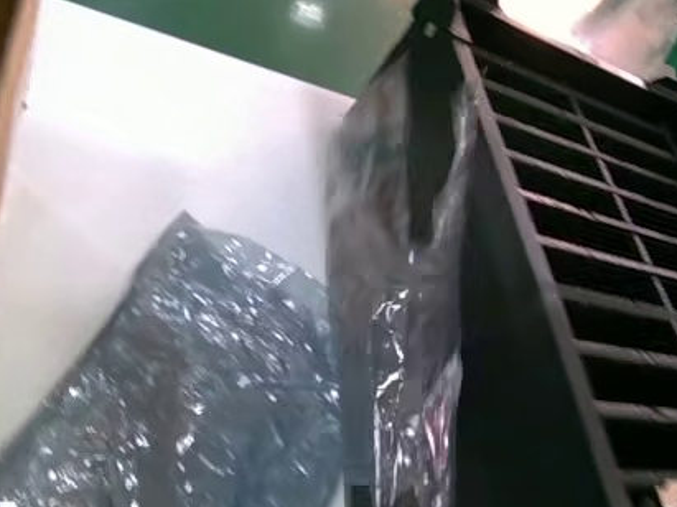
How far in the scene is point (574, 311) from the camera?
35.5cm

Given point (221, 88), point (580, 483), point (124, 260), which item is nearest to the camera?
point (580, 483)

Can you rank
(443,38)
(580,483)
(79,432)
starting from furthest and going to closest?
(443,38), (79,432), (580,483)

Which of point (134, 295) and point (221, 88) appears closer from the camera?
point (134, 295)

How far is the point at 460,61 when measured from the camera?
43.3 centimetres

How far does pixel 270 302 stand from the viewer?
1.294 ft

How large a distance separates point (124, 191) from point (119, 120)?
66 millimetres

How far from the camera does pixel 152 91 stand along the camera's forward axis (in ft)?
1.61

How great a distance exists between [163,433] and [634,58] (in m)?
3.91

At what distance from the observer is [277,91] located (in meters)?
0.56

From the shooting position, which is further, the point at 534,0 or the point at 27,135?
the point at 534,0

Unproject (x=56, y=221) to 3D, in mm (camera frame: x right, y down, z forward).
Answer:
(-166, -19, 388)

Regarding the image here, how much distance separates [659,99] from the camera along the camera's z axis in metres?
0.55

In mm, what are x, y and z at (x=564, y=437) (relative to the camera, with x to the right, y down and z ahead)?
(102, 83, 286)

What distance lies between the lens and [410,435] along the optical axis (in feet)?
0.55

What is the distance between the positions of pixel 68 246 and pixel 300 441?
6.91 inches

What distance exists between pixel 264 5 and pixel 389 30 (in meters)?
0.53

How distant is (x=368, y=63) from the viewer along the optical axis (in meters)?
2.25

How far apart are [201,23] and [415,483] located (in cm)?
198.6

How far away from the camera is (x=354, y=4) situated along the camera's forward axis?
2.47 metres

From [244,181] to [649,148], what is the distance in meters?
0.33

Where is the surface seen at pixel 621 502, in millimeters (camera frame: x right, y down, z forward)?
(117, 103, 259)

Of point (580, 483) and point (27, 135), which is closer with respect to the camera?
point (580, 483)
